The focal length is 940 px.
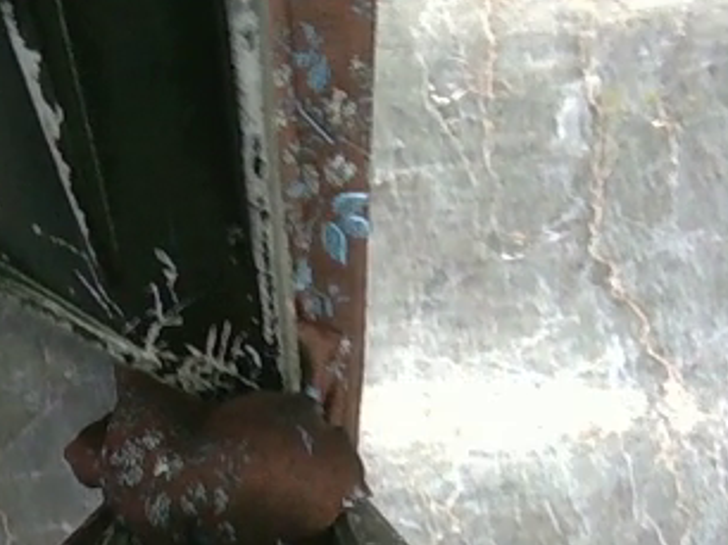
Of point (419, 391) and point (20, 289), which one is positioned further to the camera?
point (419, 391)

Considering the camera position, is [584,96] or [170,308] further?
[584,96]

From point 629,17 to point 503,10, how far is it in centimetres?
2.1

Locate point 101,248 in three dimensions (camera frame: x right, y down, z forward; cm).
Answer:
(-3.4, -0.3, 12.0)

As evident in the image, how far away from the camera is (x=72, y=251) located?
4.74 inches

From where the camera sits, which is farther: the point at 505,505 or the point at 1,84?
the point at 505,505

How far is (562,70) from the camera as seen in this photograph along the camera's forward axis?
0.162m

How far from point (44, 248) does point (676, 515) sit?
12.5cm

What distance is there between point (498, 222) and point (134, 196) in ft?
0.229

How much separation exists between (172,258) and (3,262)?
2.2 centimetres

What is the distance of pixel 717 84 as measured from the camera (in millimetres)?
166

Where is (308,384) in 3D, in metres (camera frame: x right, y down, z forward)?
(-0.009, 0.018, 0.150)

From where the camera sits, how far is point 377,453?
0.546ft

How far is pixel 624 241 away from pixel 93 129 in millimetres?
97

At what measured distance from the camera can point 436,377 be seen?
0.545ft

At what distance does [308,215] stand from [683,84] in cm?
6.6

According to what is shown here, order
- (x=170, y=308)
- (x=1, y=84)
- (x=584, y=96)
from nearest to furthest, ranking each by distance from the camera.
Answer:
1. (x=1, y=84)
2. (x=170, y=308)
3. (x=584, y=96)

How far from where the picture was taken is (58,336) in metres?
0.155

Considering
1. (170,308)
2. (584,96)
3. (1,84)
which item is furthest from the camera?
(584,96)

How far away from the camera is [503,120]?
16.2 centimetres

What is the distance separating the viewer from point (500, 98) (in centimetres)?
16.1

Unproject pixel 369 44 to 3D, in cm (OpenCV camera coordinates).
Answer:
(0.0, -3.6, 15.6)

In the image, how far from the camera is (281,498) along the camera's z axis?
12.3 centimetres
